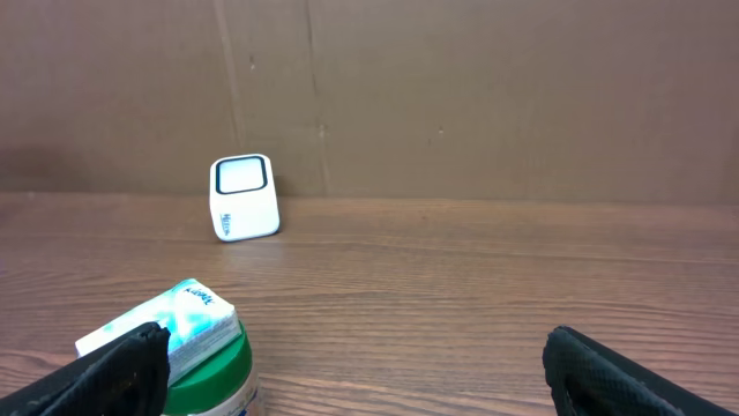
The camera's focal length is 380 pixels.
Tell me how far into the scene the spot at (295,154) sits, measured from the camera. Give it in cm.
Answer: Roughly 64.3 centimetres.
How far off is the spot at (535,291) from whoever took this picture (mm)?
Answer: Roughly 399 millimetres.
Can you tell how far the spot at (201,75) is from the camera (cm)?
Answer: Roughly 61.4 centimetres.
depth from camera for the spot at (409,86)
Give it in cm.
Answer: Roughly 56.4 centimetres.
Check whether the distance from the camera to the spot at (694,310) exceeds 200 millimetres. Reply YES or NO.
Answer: YES.
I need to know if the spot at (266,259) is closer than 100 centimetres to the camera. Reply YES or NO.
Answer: YES.
